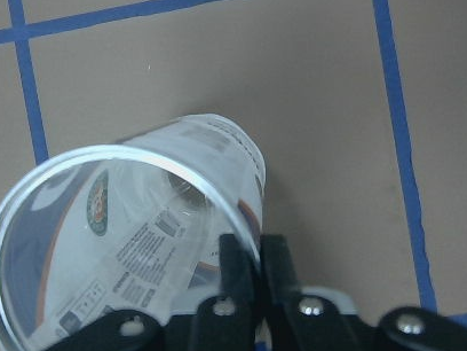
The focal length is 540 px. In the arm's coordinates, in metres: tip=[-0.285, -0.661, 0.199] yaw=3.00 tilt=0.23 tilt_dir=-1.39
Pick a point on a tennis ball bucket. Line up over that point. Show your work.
Tennis ball bucket: pixel (110, 227)
Going straight down, the gripper lands at: (253, 270)
Offset right in the picture: about -0.064 m
Offset up in the picture: about 0.003 m
Picture right, in the arm's axes = (cos(yaw), sin(yaw)) = (cos(3.00), sin(3.00)) = (-0.990, 0.141)
Picture up, in the arm's axes = (-sin(yaw), cos(yaw)) = (-0.141, -0.990)
Move = offset right * picture right + offset up * picture up = -0.064 * (-0.990, 0.141) + 0.003 * (-0.141, -0.990) = (0.063, -0.012) m
Target = tip + move = (-0.285, -0.661) + (0.063, -0.012) = (-0.222, -0.673) m
Distance to move = sqrt(0.063^2 + (-0.012)^2) = 0.064 m
Lined up already (within 0.02 m)? 0.064 >= 0.02, so no
